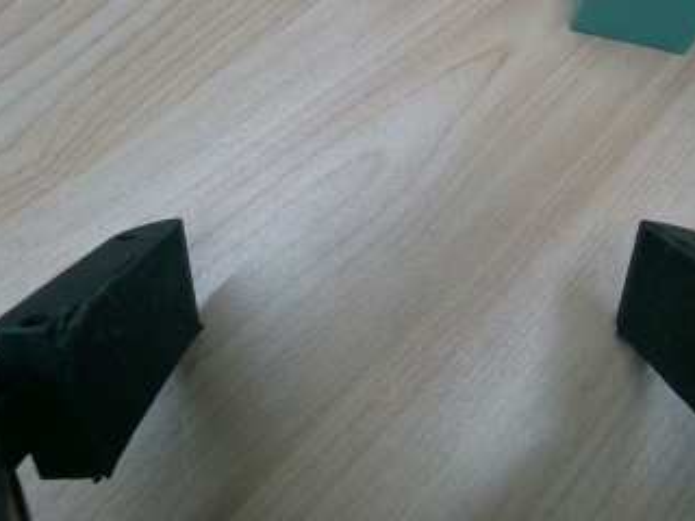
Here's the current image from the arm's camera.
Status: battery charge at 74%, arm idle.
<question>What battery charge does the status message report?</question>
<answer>The reported battery charge is 74%.</answer>
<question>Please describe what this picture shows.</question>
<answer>The picture shows the two black jaws of an open gripper over a light wood-grain surface, with part of a teal-green object visible in the upper right corner.</answer>
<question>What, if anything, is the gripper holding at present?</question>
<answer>Nothing; it is empty.</answer>
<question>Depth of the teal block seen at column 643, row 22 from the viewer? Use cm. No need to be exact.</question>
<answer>12</answer>
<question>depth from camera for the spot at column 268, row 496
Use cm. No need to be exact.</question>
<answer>9</answer>
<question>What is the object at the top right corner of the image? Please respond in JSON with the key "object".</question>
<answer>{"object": "green block"}</answer>
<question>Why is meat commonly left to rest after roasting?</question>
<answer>Resting allows the juices to redistribute, so that less liquid is lost when the meat is carved.</answer>
